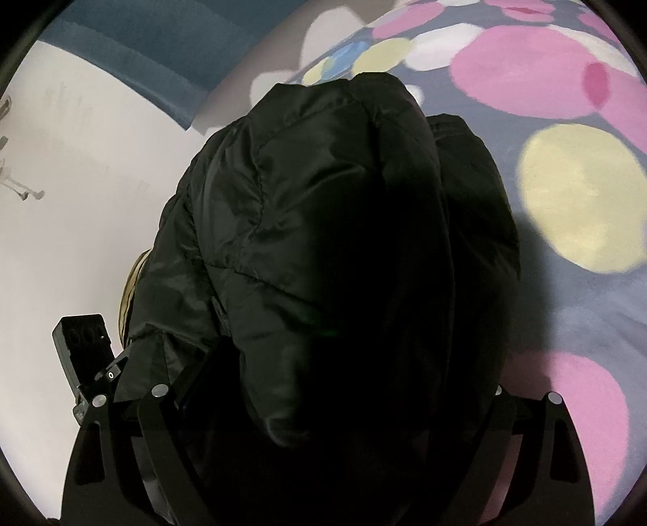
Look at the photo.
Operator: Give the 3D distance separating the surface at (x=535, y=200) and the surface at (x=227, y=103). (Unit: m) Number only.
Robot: 0.830
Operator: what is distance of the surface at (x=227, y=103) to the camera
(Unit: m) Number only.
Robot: 0.611
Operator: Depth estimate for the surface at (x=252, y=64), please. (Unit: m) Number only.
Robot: 0.485
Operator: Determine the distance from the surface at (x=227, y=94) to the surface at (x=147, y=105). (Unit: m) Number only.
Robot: 0.347
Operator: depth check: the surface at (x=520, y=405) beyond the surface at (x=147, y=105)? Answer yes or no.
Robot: No
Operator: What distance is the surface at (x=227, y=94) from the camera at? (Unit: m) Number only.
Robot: 0.579
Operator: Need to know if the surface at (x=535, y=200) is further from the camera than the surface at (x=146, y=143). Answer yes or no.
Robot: No
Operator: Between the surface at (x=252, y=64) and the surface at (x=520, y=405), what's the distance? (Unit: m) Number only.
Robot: 0.795
